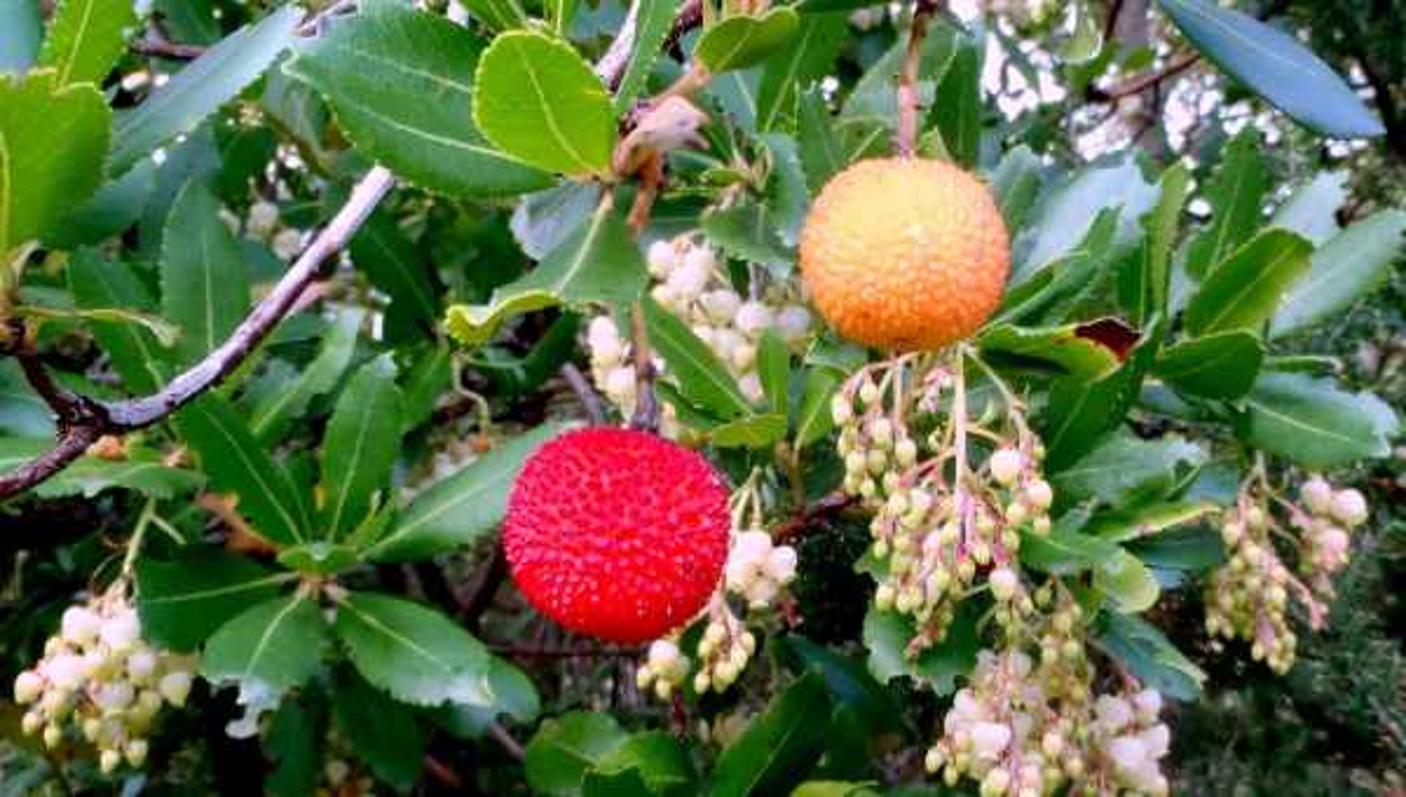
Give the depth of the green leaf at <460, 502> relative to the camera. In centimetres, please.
28.3cm from the camera.
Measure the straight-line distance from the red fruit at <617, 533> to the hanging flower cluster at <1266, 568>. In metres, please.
Close to 0.083m.
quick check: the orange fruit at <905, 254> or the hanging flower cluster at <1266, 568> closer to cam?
The orange fruit is closer.
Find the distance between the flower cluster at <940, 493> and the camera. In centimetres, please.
The depth is 22.9cm.
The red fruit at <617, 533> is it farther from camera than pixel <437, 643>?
no
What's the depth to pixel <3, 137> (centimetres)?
Looks like 21.1cm.
